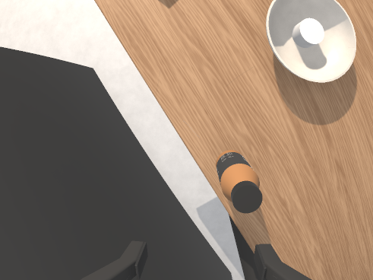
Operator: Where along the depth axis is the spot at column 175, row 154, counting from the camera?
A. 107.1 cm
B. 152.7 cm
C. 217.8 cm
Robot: A
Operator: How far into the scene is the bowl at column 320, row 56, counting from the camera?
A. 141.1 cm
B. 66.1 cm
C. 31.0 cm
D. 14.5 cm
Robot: C
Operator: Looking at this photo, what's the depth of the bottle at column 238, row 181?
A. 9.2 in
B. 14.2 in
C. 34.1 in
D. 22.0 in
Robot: A
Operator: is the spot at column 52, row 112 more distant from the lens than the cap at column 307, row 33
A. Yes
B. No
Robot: A
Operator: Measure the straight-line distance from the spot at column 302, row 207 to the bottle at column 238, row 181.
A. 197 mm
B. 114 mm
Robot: A
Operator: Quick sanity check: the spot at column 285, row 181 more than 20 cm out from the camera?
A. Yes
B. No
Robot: A
